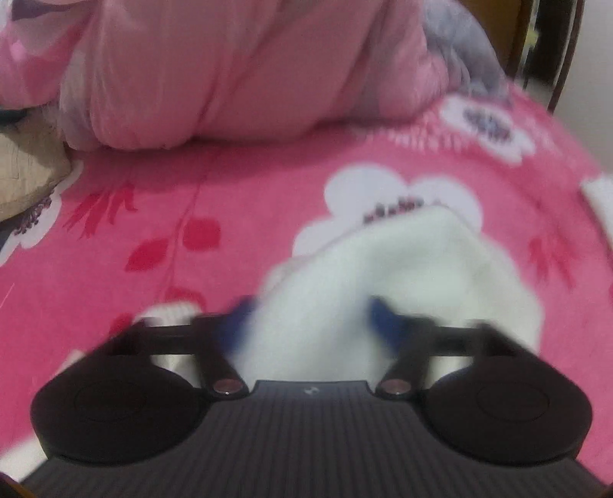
foreground pick, pixel (227,298) vs pixel (142,421) = pixel (142,421)
pixel (142,421)–pixel (261,408) distance (cm) = 2.6
depth to pixel (143,341) (cm) = 7.4
depth reading for pixel (261,408) (cm) = 5.4
distant one of pixel (69,289), pixel (304,388) = pixel (69,289)
pixel (406,372)–pixel (227,298) distance (cm) = 22.4
